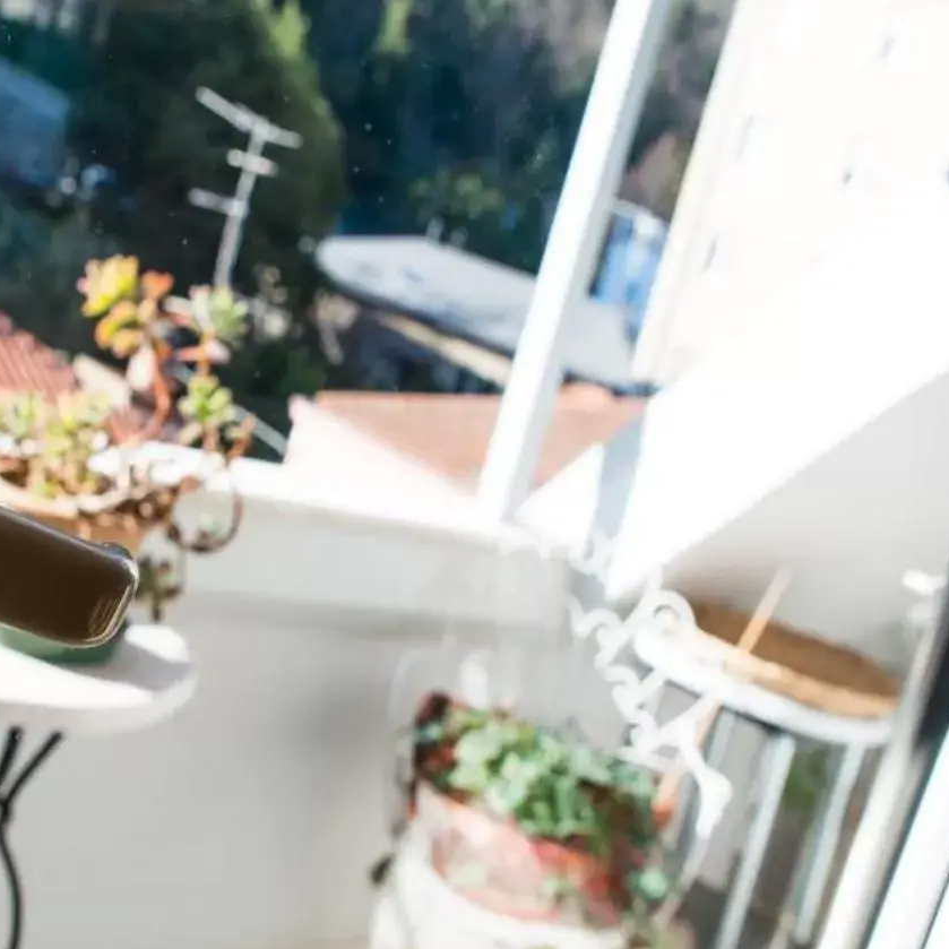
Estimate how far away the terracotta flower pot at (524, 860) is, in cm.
135.4
